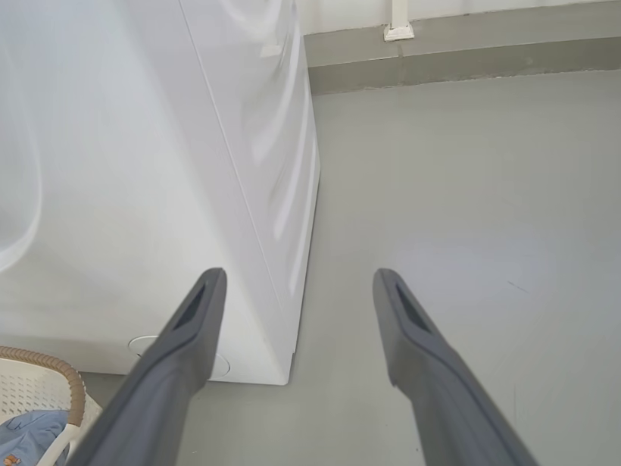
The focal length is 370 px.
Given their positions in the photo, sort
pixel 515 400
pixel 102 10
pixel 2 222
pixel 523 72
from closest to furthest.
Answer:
pixel 102 10 → pixel 2 222 → pixel 515 400 → pixel 523 72

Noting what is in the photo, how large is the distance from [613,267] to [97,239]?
1.864 feet

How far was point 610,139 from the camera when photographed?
0.635 meters

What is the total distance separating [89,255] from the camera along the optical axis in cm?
26.0

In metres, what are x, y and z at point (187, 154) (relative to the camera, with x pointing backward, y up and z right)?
(-0.196, 0.042, -0.066)

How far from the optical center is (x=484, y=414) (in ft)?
0.211

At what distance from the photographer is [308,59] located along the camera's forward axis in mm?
886

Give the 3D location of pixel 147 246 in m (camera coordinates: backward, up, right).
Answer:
(-0.247, -0.009, -0.111)

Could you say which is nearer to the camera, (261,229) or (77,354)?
(261,229)

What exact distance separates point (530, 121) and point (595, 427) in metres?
0.540

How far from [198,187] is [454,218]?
1.494 ft

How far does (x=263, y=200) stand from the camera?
0.329 metres

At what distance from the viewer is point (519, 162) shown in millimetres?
632

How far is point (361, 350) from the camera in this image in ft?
1.473

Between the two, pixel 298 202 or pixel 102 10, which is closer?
pixel 102 10

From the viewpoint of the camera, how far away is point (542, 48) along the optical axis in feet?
2.586

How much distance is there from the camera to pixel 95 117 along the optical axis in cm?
17.4

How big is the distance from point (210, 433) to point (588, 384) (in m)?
0.396

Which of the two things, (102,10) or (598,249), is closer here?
(102,10)

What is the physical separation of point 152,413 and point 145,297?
261 mm

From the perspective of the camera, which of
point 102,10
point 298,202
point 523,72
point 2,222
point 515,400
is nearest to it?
point 102,10

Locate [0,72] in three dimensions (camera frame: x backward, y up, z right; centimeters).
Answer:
(-17.6, 8.3, -16.1)

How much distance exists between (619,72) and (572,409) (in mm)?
754
